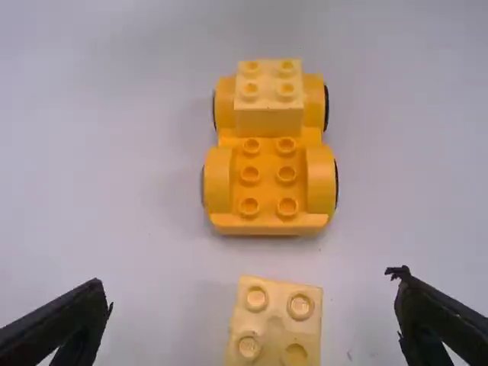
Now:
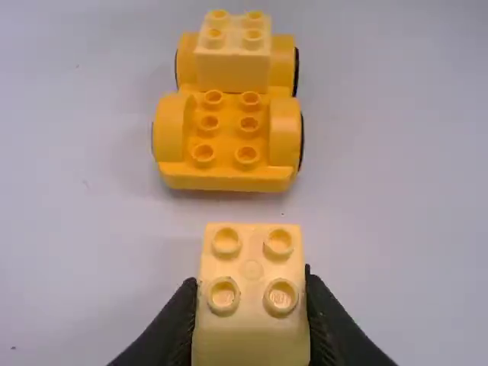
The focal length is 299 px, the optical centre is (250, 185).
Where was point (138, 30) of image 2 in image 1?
[172, 64]
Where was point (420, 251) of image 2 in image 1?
[450, 286]
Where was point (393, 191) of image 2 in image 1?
[424, 225]
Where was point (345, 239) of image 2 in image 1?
[378, 275]
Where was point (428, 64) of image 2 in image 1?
[459, 82]
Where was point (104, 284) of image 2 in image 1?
[169, 320]
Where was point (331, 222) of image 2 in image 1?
[365, 258]
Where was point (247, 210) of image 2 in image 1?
[287, 248]
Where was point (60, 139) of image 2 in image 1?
[116, 182]
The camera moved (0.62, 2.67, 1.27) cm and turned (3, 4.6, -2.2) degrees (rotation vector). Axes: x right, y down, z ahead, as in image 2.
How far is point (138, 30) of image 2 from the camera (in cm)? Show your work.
Same point in image 1: (172, 64)
Lens distortion: small
Without the rotation = (172, 64) rotated by (-3, -4.6, 2.2) degrees = (152, 76)
Disparity in y = 76 - 30 = 46 px
Pixels from centre = 76 - 185 = -109 px
Depth = (focal length * move down - pixels from centre * move ahead) / disparity = (299 * 2.67 - (-109) * 1.27) / 46 = (798.33 - (-138.43)) / 46 = 936.76 / 46 = 20.4 cm
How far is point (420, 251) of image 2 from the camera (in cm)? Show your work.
Same point in image 1: (450, 286)
Lens distortion: small
Without the rotation = (450, 286) rotated by (-3, -4.6, 2.2) degrees = (416, 305)
Disparity in y = 305 - 251 = 54 px
Pixels from centre = 305 - 185 = 120 px
Depth = (focal length * move down - pixels from centre * move ahead) / disparity = (299 * 2.67 - 120 * 1.27) / 54 = (798.33 - 152.4) / 54 = 645.93 / 54 = 12.0 cm
